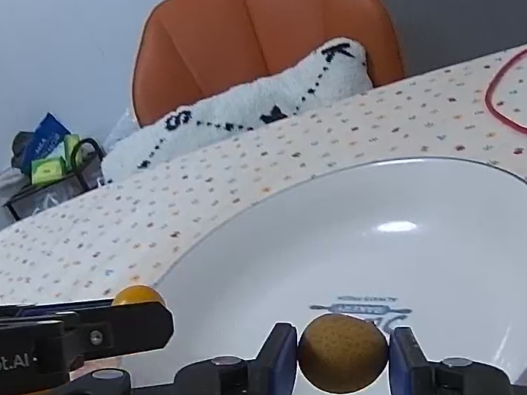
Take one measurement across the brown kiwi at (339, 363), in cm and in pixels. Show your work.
Physical size ≈ 2.0 cm
Edges: (332, 392), (351, 316)
Apparent size = √((351 - 332)² + (392 - 316)²) = 78 px
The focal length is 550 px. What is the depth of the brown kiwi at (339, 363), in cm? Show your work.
Distance from the camera = focal length · physical size / apparent size = 550 · 2.0 / 78 = 14.1 cm
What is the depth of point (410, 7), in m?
1.785
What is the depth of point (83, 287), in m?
0.395
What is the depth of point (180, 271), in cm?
28.8
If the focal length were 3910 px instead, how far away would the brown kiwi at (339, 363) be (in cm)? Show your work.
Distance from the camera = focal length · physical size / apparent size = 3910 · 2.0 / 78 = 100.3 cm
